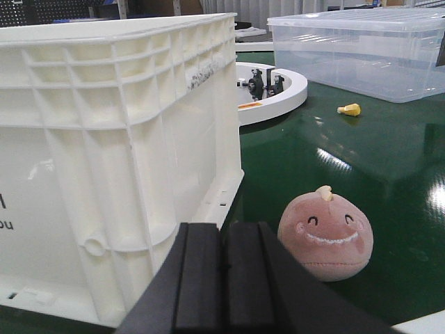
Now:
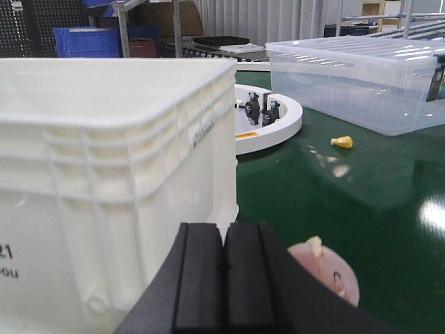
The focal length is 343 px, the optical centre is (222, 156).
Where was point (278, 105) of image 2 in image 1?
[282, 79]
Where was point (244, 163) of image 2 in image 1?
[248, 134]
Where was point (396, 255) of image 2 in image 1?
[409, 212]
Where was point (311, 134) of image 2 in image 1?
[316, 105]
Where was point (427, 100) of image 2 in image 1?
[436, 65]
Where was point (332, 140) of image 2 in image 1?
[339, 109]
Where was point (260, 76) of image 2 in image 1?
[263, 55]
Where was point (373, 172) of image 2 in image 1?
[383, 137]
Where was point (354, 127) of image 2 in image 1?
[361, 97]
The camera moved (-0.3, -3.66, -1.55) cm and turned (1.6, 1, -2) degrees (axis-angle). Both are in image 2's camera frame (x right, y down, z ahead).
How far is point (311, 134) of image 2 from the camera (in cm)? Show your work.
Match in image 1: (316, 105)
Lens distortion: small
With the camera's turn undone = (316, 105) rotated by (-1.6, -1, 2) degrees = (311, 118)
Disparity in y = 118 - 134 = -16 px
Pixels from centre = 118 - 156 = -38 px
Depth = (focal length · move down - pixels from centre · move ahead) / disparity = (343 · (-3.66) - (-38) · (-1.55)) / (-16) = (-1255.38 - 58.9) / (-16) = -1314.28 / (-16) = 82.1 cm
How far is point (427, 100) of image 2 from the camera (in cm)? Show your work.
Match in image 1: (436, 65)
Lens distortion: small
With the camera's turn undone = (436, 65) rotated by (-1.6, -1, 2) degrees = (429, 83)
Disparity in y = 83 - 100 = -17 px
Pixels from centre = 83 - 156 = -73 px
Depth = (focal length · move down - pixels from centre · move ahead) / disparity = (343 · (-3.66) - (-73) · (-1.55)) / (-17) = (-1255.38 - 113.15) / (-17) = -1368.53 / (-17) = 80.5 cm
